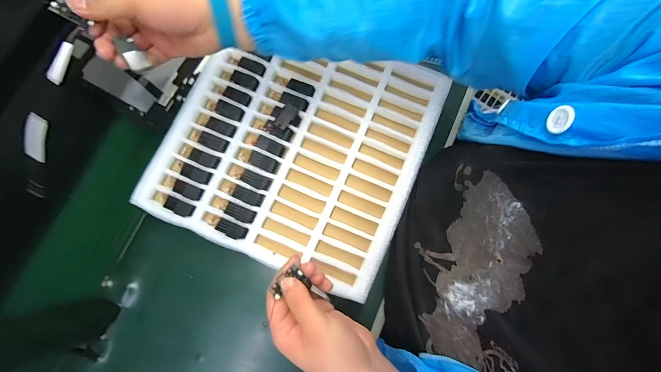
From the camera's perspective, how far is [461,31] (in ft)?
0.979

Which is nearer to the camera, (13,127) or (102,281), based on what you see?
(102,281)

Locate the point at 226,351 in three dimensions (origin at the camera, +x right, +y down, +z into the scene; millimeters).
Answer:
(-150, 238, 442)

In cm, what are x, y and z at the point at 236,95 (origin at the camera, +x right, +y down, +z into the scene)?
(-13.6, -13.2, 44.5)

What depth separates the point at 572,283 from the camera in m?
0.195

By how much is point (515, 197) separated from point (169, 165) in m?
0.422

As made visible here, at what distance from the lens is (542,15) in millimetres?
240

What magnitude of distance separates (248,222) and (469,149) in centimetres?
29.8

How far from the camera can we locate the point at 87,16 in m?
0.290

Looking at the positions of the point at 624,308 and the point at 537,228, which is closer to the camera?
the point at 624,308

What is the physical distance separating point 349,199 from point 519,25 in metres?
0.268

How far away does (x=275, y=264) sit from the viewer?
405 millimetres

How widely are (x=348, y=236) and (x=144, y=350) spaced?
0.336 m

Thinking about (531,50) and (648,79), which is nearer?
(648,79)

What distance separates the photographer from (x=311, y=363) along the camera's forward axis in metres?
0.283

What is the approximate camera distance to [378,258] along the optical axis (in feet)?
1.326

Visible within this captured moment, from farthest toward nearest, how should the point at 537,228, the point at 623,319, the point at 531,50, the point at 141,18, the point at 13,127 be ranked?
the point at 13,127, the point at 141,18, the point at 531,50, the point at 537,228, the point at 623,319

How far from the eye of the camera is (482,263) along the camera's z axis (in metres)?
0.281

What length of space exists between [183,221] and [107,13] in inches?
9.60

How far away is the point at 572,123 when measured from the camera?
0.214 m

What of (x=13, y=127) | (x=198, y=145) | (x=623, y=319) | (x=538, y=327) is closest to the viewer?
(x=623, y=319)

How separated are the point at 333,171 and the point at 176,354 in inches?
13.58

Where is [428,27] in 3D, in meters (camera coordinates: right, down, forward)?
(0.098, -0.158, 0.307)
